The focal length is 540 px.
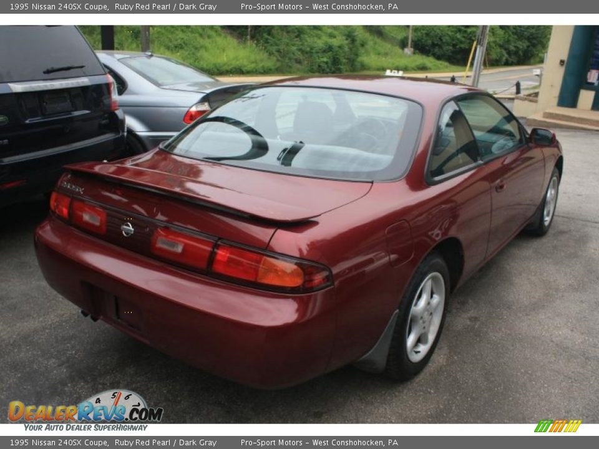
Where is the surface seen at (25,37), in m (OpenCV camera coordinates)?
(-2.03, -1.39, 3.99)

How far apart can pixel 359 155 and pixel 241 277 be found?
98 cm

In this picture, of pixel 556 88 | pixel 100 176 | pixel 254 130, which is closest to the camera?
pixel 100 176

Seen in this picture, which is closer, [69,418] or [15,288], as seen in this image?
[69,418]

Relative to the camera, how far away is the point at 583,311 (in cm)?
348

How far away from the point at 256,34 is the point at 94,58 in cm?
3470

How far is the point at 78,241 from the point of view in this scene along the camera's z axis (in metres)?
2.47

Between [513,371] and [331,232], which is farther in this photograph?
[513,371]

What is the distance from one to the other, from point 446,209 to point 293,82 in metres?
1.27

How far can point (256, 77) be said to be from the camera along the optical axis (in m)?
30.4

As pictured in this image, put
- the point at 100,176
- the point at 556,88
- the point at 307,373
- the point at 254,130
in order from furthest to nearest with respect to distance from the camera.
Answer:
the point at 556,88 → the point at 254,130 → the point at 100,176 → the point at 307,373

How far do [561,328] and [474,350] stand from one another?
679 millimetres

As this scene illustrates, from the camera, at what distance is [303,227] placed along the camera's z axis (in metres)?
2.03

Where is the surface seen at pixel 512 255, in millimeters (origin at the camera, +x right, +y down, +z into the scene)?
(1738, 252, 4391)

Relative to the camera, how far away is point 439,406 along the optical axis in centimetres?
250

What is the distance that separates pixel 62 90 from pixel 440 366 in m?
3.36

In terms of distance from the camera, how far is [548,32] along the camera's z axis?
57312 mm

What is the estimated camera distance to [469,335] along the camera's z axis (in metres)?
3.14

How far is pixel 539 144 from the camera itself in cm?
411

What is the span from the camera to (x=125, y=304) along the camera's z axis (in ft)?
7.43

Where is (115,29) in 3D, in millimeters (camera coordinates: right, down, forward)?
(-10048, -10662, 29438)

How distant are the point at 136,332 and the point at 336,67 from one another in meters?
38.8

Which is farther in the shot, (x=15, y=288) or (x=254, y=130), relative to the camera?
(x=15, y=288)
